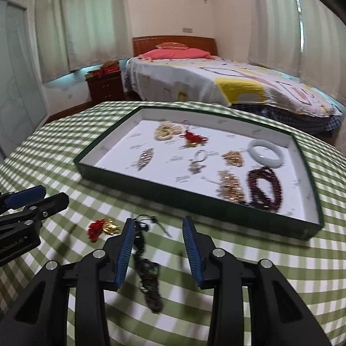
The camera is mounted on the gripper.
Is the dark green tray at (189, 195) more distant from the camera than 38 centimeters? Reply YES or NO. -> NO
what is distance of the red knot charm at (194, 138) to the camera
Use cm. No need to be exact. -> about 26 centimeters
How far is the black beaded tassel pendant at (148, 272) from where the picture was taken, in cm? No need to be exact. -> about 12 centimeters
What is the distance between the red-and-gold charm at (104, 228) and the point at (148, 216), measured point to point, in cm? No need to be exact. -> about 5 centimeters
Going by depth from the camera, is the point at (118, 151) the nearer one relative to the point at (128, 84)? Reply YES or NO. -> YES
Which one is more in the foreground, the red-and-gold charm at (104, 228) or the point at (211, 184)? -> the red-and-gold charm at (104, 228)
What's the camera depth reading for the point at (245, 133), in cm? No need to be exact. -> about 29 centimeters
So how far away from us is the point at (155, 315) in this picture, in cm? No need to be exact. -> about 10 centimeters
